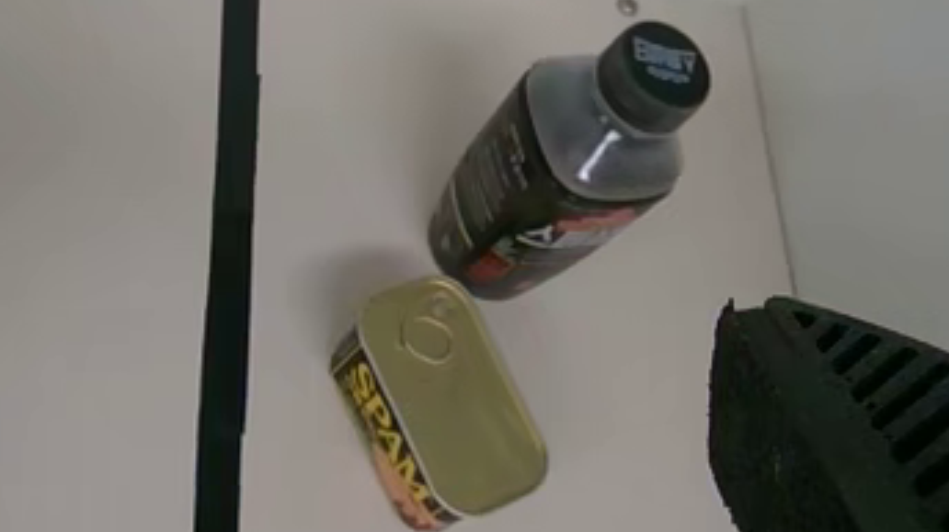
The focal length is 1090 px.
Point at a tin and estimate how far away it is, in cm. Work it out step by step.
Location: (464, 403)
Edges: (377, 292), (485, 513)
Apparent size = √((485 - 377)² + (513 - 292)²) = 246 px
True size ≈ 9.9 cm
Depth = focal length × true size / apparent size = 1090 × 9.9 / 246 = 43.9 cm
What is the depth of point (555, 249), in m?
0.461
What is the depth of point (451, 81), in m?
0.571
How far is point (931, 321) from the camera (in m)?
0.514
